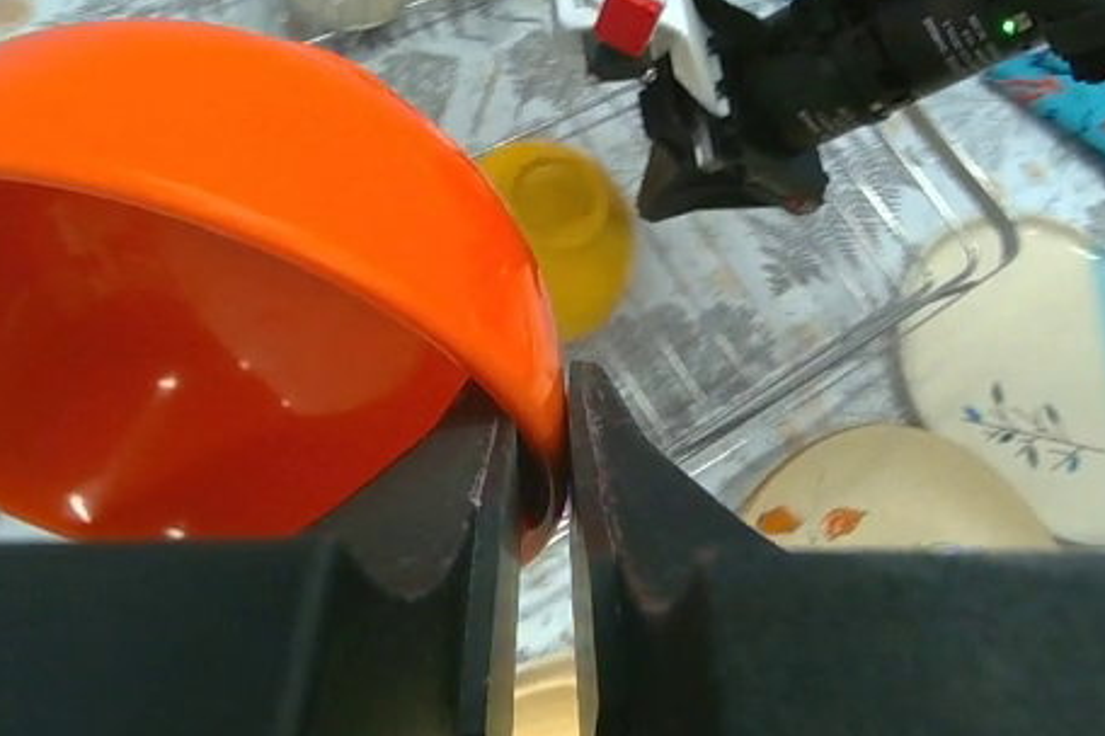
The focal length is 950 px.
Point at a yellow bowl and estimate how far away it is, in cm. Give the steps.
Location: (558, 192)
Edge pixels: (533, 141), (613, 310)
Apparent span = √((613 − 533)² + (310 − 141)²) = 187 px
True span ≈ 9.8 cm
Depth = focal length × true span / apparent span = 950 × 9.8 / 187 = 49.8 cm
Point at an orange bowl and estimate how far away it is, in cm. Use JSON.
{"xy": [149, 277], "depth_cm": 16.4}
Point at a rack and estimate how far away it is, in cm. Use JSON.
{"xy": [747, 303], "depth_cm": 55.9}
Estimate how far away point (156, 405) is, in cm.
17.1
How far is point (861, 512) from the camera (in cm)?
50.8
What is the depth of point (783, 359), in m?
0.550
